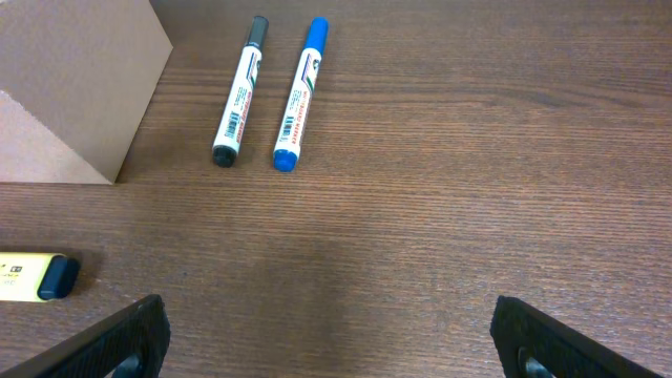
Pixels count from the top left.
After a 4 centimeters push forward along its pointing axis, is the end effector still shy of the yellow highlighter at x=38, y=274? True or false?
True.
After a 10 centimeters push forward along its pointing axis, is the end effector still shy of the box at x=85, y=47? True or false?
True.
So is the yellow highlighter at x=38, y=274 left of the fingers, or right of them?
left
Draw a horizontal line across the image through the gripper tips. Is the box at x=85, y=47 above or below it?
Above.
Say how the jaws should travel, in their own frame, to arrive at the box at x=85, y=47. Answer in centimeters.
left 14.1, up 6.4 and forward 13.4
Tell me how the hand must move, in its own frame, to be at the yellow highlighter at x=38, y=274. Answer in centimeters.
left 15.6, down 4.5 and forward 7.0
